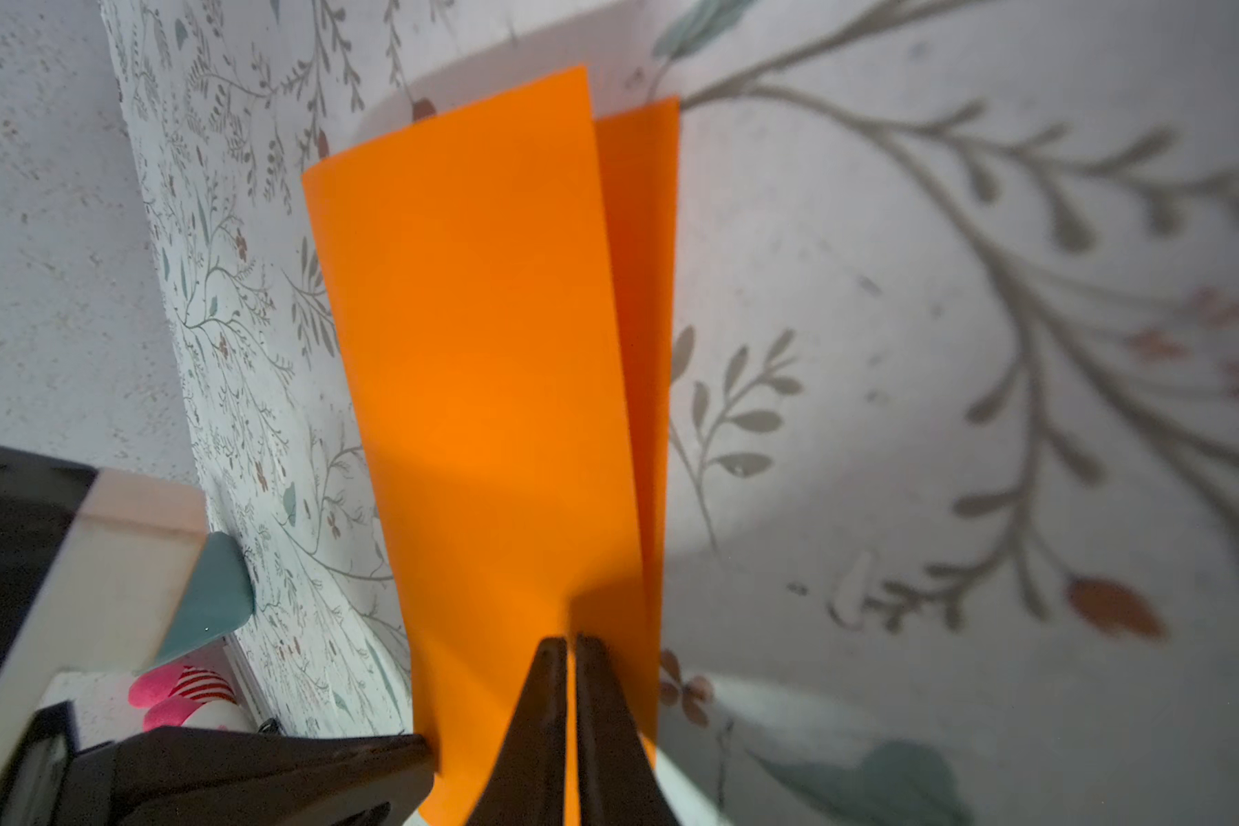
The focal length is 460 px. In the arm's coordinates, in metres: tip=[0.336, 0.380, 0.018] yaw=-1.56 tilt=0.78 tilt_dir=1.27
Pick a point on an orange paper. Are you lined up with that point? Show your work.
Orange paper: at (465, 253)
Spot straight below the gripper: (586, 651)
Error right in the image ≈ -0.028 m
Error up in the image ≈ 0.076 m
Image right, in the arm's axes = (cos(yaw), sin(yaw)) = (cos(-1.56), sin(-1.56)) = (0.011, -1.000)
Image up, in the arm's axes = (-sin(yaw), cos(yaw)) = (1.000, 0.011)
Move = error right × image right + error up × image up = -0.028 × (0.011, -1.000) + 0.076 × (1.000, 0.011) = (0.076, 0.029) m
New position = tip + move = (0.336, 0.380) + (0.076, 0.029) = (0.412, 0.409) m
Length of the move = √(0.076² + 0.029²) = 0.081 m
Lined up (within 0.02 m)? 0.081 ≥ 0.02, so no
